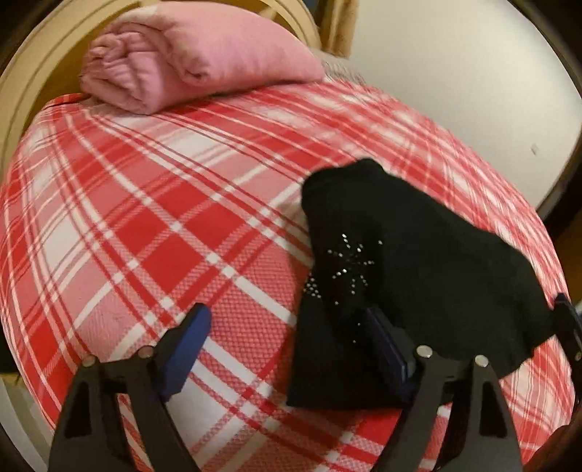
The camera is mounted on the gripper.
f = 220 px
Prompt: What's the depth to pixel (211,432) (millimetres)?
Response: ~75 mm

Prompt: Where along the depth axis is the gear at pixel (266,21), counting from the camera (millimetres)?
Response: no gear visible

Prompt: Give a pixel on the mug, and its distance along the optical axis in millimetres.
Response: not in frame

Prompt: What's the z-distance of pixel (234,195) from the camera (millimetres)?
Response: ~168 mm

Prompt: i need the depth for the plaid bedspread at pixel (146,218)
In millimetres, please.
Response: ~138 mm

